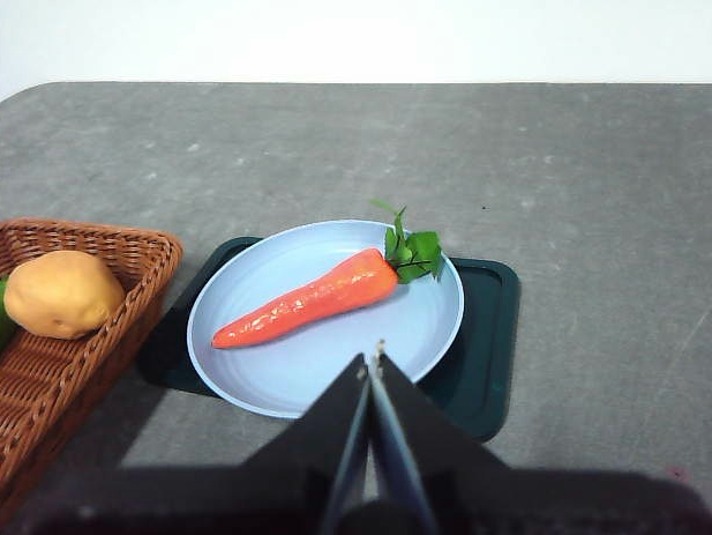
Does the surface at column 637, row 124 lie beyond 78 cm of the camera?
no
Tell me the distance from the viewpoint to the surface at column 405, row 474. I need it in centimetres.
8.3 cm
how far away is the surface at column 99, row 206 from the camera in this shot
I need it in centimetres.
57.4 cm
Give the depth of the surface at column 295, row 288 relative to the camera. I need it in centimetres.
37.8 cm
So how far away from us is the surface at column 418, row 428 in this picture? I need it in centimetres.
9.1 cm
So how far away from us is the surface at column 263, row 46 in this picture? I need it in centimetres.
75.2 cm
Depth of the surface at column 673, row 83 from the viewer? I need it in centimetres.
62.7 cm
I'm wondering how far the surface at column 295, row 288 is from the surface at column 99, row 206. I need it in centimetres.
31.6 cm
